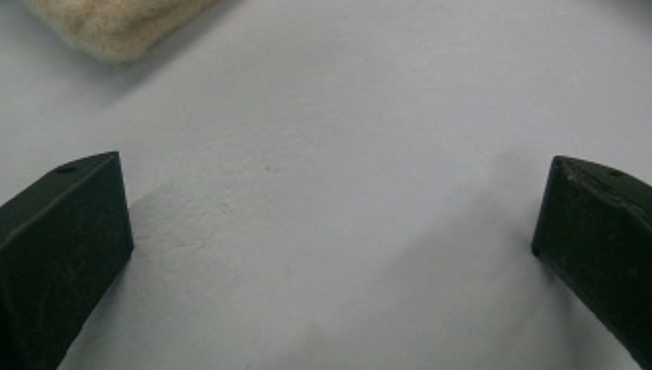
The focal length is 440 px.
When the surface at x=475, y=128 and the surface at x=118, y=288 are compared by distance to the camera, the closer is the surface at x=118, y=288.
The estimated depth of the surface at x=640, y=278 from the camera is 65 millimeters.
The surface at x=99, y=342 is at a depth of 88 millimeters.
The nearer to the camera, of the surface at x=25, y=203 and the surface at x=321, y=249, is the surface at x=25, y=203.
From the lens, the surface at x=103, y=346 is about 88 millimeters away.
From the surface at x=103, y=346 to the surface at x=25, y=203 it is 38 millimeters.
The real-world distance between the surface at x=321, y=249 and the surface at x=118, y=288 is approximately 45 millimeters.
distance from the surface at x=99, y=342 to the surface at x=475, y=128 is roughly 101 millimeters
